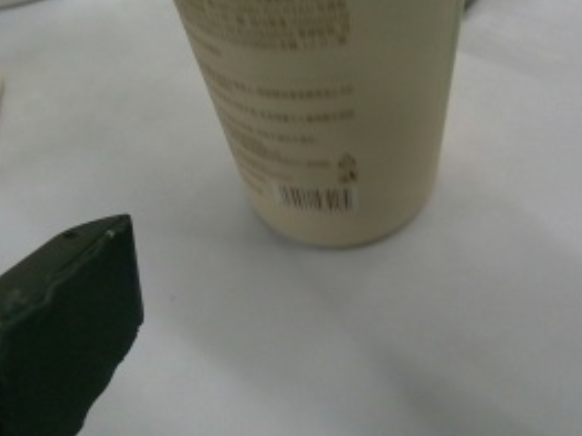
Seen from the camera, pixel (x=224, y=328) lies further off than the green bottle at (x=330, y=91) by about 52 millimetres.
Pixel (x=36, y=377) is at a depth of 65 millimetres.
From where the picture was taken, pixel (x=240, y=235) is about 190 millimetres away.
